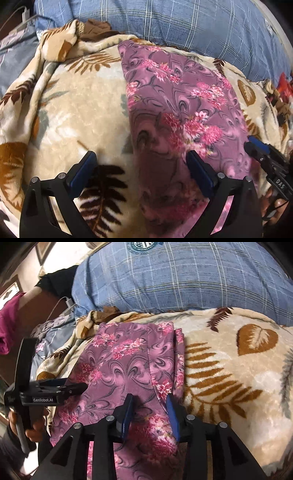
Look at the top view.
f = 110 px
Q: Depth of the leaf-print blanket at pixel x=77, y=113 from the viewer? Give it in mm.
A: 144 millimetres.
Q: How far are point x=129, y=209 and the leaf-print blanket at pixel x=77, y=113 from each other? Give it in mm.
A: 144 millimetres.
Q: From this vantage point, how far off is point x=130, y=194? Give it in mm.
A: 109 millimetres.
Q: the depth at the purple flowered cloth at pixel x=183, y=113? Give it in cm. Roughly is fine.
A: 12 centimetres.
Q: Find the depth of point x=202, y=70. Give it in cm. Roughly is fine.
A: 16 centimetres.
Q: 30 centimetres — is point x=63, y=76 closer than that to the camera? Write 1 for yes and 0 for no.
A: 1
